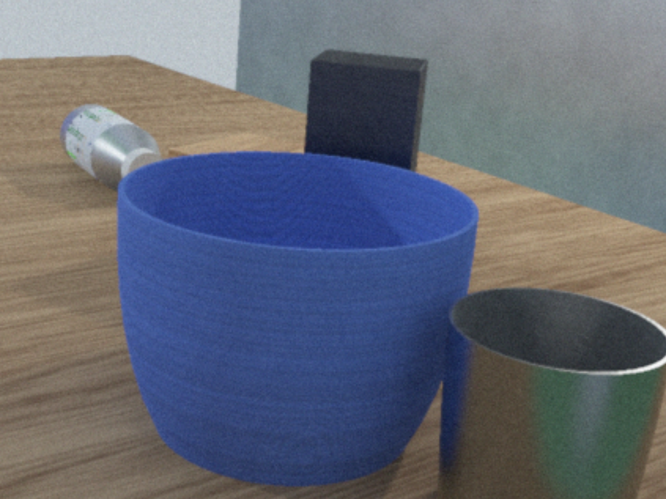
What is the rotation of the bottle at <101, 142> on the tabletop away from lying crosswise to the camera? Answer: 59 deg
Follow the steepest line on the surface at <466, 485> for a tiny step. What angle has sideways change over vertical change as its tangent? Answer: 4 deg
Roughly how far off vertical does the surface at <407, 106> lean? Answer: 0 deg
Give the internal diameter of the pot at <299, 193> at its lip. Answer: 6 in
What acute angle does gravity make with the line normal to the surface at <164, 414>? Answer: 71 deg
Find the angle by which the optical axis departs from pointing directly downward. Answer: 72 deg
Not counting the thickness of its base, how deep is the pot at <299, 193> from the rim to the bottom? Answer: 4 in
